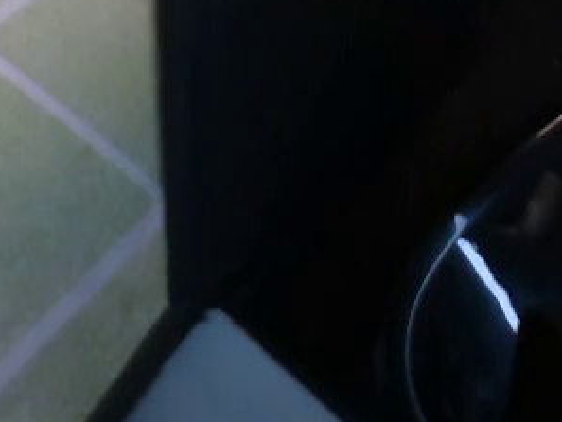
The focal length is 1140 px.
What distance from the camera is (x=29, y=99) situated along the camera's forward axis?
0.542 ft

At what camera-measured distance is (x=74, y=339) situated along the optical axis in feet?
0.48

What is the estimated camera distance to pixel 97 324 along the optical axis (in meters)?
0.15

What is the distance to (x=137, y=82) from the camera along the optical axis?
17.6 cm

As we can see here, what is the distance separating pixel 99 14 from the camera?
18.1cm

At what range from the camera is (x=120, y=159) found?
0.17 meters
